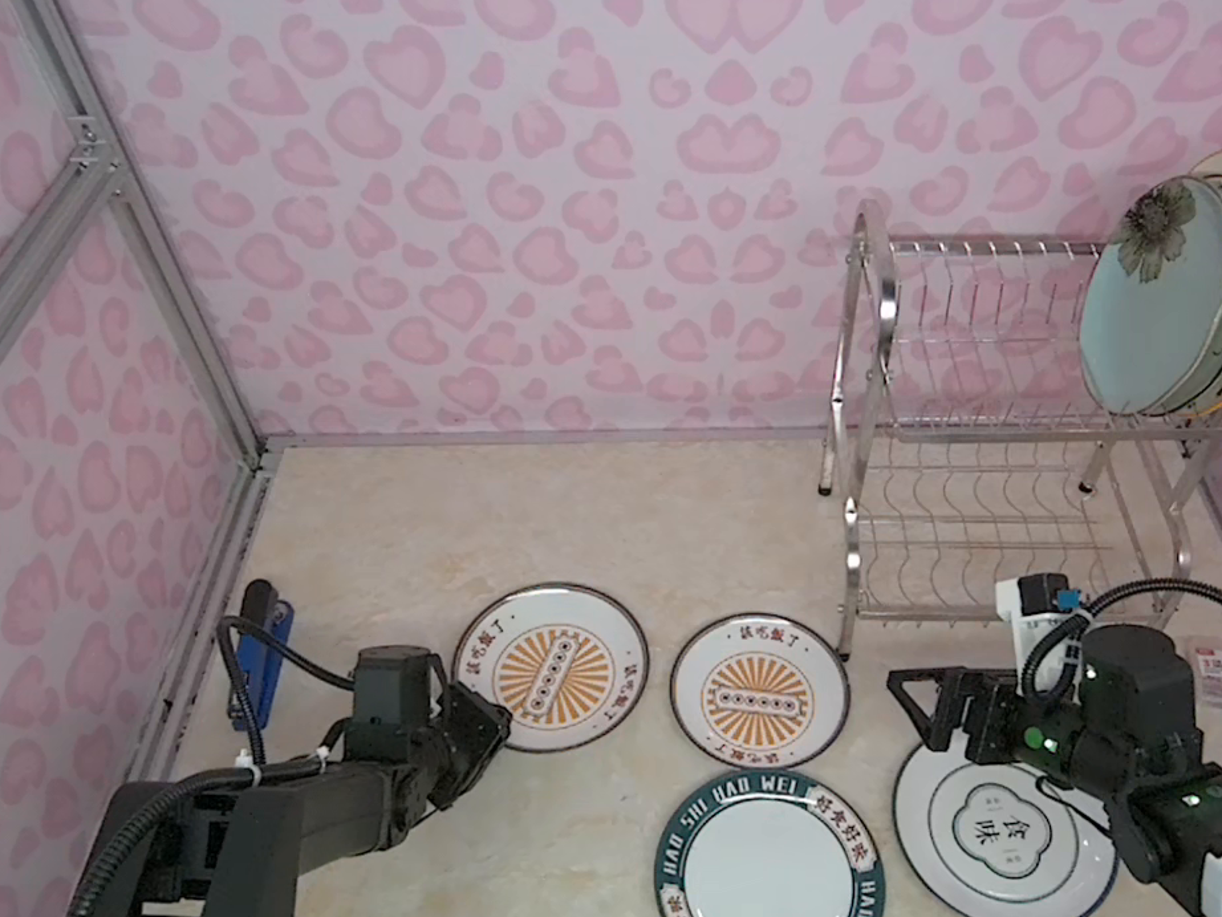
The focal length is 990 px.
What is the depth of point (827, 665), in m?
1.016
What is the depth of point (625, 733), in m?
0.972
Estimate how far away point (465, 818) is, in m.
0.934
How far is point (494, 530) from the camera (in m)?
1.145
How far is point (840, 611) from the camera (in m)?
0.978
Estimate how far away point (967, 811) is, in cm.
91.6
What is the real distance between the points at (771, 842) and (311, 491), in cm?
68.3
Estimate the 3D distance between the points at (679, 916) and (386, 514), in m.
0.586
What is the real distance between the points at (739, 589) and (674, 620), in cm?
8.3
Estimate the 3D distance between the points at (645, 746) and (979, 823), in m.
0.319
